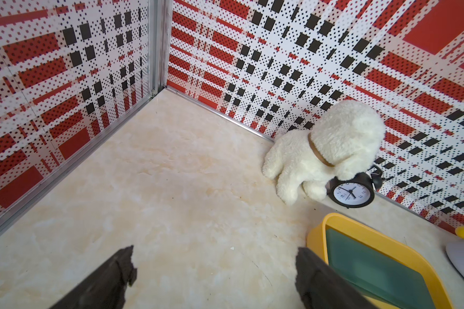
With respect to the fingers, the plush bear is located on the right.
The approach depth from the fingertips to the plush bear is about 24.1 centimeters.
